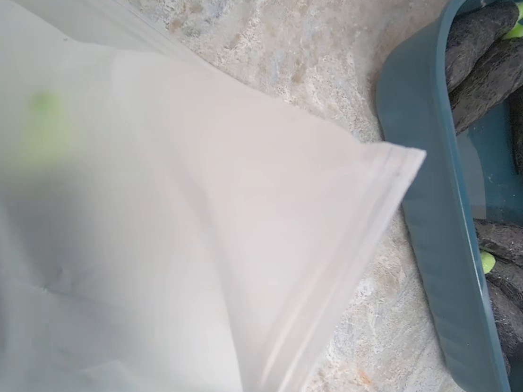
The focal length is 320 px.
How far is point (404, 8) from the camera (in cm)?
26.3
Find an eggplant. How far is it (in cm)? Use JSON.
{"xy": [519, 243], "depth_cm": 31.4}
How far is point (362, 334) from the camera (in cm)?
27.3
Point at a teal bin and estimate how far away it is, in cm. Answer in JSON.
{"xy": [491, 198], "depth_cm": 33.8}
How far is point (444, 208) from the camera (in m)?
0.232
